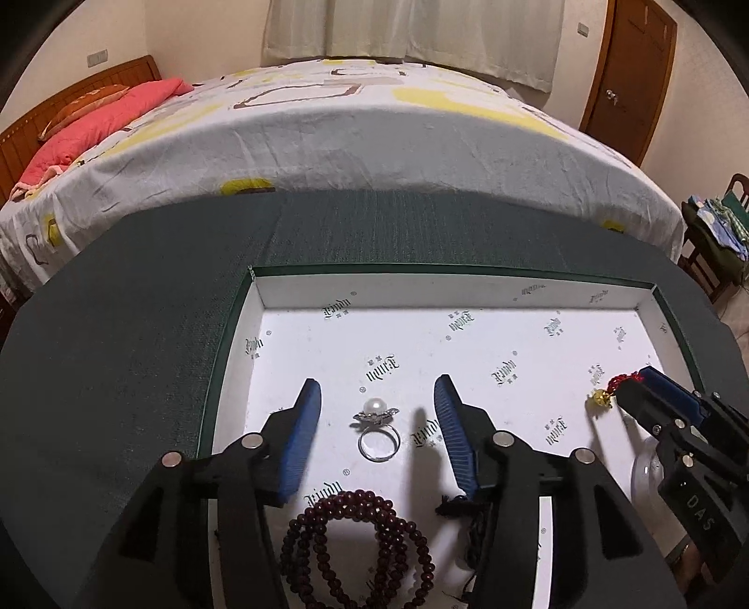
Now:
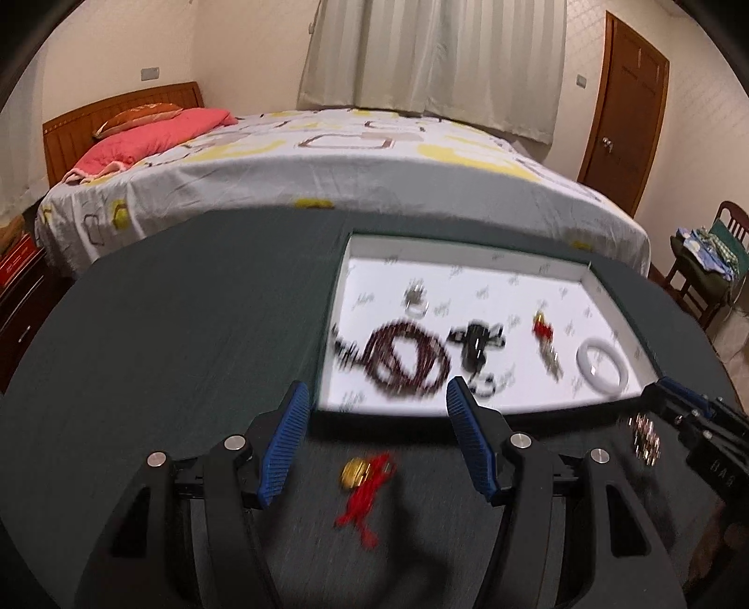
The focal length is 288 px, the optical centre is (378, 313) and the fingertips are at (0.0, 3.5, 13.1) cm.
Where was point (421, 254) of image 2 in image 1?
[393, 296]
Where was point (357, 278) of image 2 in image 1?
[272, 359]
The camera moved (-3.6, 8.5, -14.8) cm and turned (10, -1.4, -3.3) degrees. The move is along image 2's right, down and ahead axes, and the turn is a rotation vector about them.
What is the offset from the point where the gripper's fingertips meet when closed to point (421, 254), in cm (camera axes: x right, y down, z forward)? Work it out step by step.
Match in image 1: (393, 296)
Lens distortion: small
With the camera's turn undone = (393, 296) rotated by (-10, 1.4, 3.3) degrees = (400, 348)
Shift in y = 348 − 254 = 94 px
Pixels from centre = 348 − 313 = 35 px
Depth = (focal length × move down − pixels from centre × move ahead) ÷ shift = (288 × 8.5 − 35 × (-14.8)) ÷ 94 = (2448 − (-518)) ÷ 94 = 2966 ÷ 94 = 31.6 cm
Right of the camera ≈ 4.9 cm
Down from the camera ≈ -6.6 cm
From the fingertips = (right, down, depth) − fingertips = (4.9, -6.6, 31.6) − (0.0, 3.5, 13.1) = (4.9, -10.1, 18.5) cm
Would closing now pinch that exact spot? no
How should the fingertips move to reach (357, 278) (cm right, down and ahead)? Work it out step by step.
Match in image 1: (272, 359)
Lens distortion: small
With the camera's turn undone = (272, 359) rotated by (-10, 1.4, 3.3) degrees = (272, 406)
Shift in y = 406 − 278 = 128 px
Pixels from centre = 406 − 313 = 93 px
Depth = (focal length × move down − pixels from centre × move ahead) ÷ shift = (288 × 8.5 − 93 × (-14.8)) ÷ 128 = (2448 − (-1376.4)) ÷ 128 = 3824.4 ÷ 128 = 29.9 cm
Right of the camera = (x − centre x) × depth ÷ focal length = (357 − 378) × 29.9 ÷ 288 = -2.2 cm
Down from the camera = (y − centre y) × depth ÷ focal length = (278 − 313) × 29.9 ÷ 288 = -3.6 cm
From the fingertips = (right, down, depth) − fingertips = (-2.2, -3.6, 29.9) − (0.0, 3.5, 13.1) = (-2.2, -7.1, 16.8) cm
Would closing now pinch that exact spot? no
